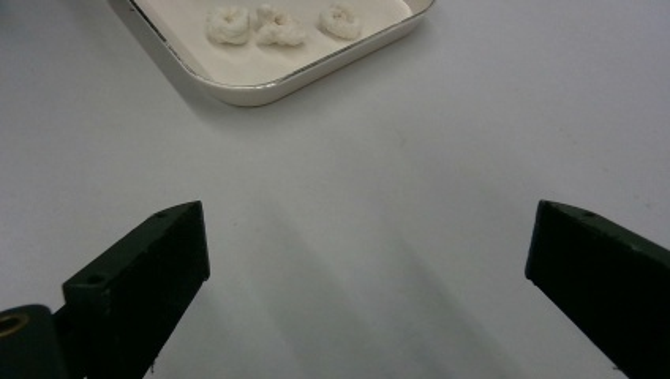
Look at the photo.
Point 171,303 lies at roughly 7.4 cm from the camera.
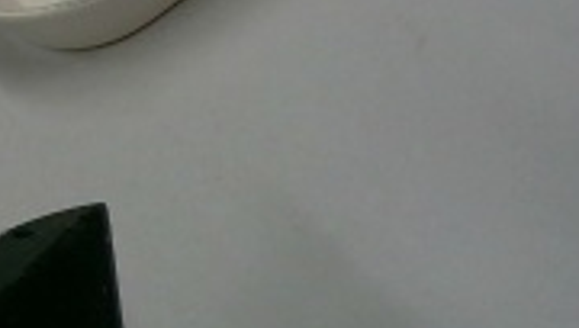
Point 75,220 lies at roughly 8.5 cm from the camera.
